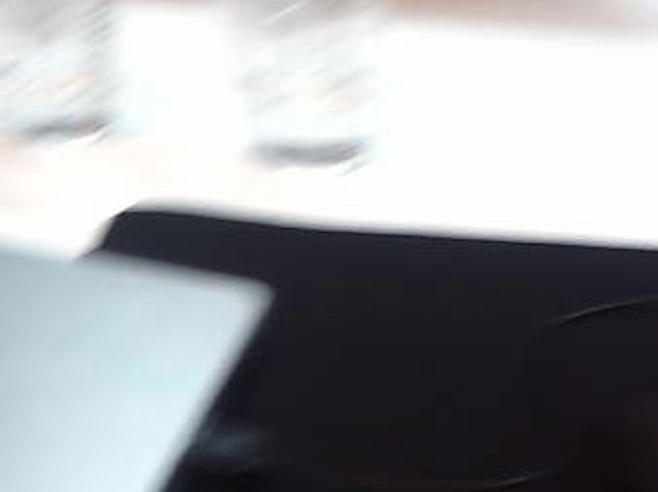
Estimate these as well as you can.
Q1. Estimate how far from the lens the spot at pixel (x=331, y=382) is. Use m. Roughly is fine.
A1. 0.30 m

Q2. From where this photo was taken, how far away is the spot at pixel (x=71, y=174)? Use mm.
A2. 418 mm

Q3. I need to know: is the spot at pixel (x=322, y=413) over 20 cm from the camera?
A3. yes

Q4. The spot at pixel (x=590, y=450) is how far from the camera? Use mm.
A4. 273 mm

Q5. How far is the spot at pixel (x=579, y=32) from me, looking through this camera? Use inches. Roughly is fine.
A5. 23 in

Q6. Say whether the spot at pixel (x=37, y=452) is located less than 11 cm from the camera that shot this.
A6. no

